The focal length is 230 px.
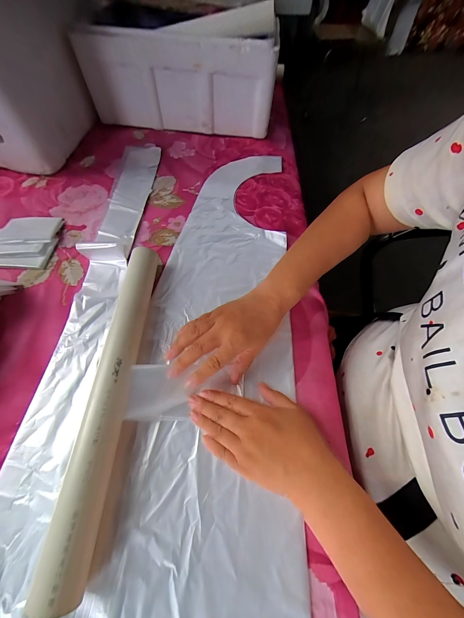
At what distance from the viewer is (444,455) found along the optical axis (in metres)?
0.172

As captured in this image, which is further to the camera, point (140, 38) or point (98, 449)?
point (140, 38)

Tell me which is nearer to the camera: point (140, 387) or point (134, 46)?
point (140, 387)

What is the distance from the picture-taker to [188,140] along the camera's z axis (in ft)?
1.716

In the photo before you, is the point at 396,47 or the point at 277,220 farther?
the point at 396,47

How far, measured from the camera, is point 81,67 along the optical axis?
45.6 cm

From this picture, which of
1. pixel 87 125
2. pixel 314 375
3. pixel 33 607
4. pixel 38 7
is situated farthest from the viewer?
pixel 87 125

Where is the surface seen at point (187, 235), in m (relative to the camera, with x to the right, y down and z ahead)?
(-0.076, -0.124, 0.397)

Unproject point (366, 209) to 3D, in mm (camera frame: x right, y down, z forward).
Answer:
(173, -128, 304)

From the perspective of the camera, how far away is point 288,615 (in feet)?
0.650

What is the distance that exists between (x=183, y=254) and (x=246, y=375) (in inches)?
8.47

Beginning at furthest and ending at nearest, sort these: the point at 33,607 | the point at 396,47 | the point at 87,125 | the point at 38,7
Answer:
1. the point at 396,47
2. the point at 87,125
3. the point at 38,7
4. the point at 33,607

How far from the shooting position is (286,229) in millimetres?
417

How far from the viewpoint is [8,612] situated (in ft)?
0.629

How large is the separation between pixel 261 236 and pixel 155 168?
0.266 meters

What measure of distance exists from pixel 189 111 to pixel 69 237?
1.253 ft

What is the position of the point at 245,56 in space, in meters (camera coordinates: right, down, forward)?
(0.026, -0.478, 0.444)

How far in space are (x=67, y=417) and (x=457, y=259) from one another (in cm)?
41.0

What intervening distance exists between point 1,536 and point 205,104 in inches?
28.31

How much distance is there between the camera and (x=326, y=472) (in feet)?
0.662

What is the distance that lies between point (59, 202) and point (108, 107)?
29.0 centimetres

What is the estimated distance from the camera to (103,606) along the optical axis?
0.646 ft

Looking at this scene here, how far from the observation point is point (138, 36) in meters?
0.406
